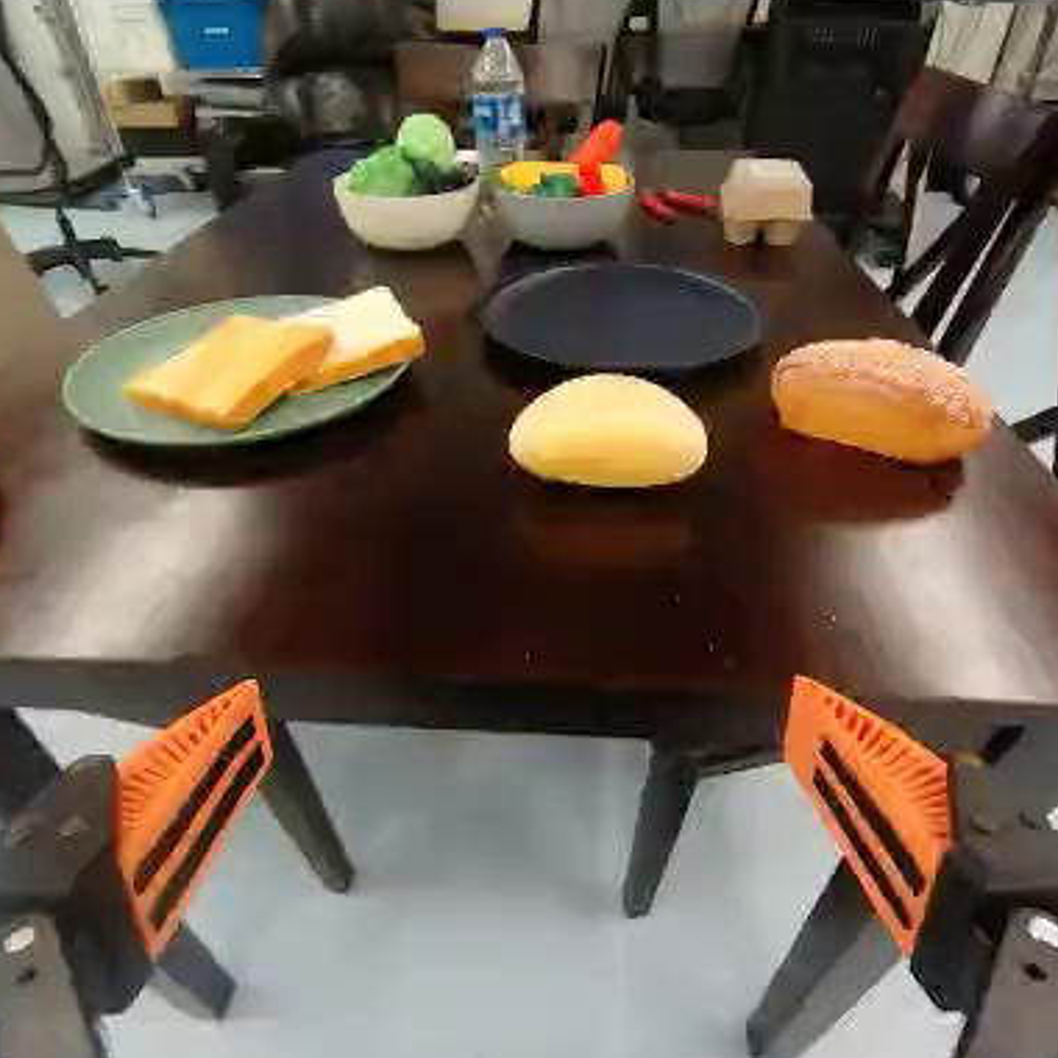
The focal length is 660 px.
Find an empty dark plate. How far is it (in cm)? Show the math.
Location: (619, 313)
Edges: (483, 317), (758, 317)
Apparent size = 758 - 483 = 275 px
True size ≈ 24.6 cm
Distance from the camera = focal length * true size / apparent size = 660 * 24.6 / 275 = 59.0 cm
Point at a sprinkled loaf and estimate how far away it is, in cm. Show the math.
Location: (881, 399)
Edges: (868, 451), (895, 343)
Apparent size = sqrt((895 - 868)^2 + (451 - 343)^2) = 111 px
True size ≈ 7.1 cm
Distance from the camera = focal length * true size / apparent size = 660 * 7.1 / 111 = 42.2 cm
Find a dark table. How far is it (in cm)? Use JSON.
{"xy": [419, 572], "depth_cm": 35.3}
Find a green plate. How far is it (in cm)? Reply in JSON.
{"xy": [109, 388], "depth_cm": 50.2}
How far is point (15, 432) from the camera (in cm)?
46.6
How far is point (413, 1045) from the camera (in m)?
0.776
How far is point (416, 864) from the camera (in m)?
0.936
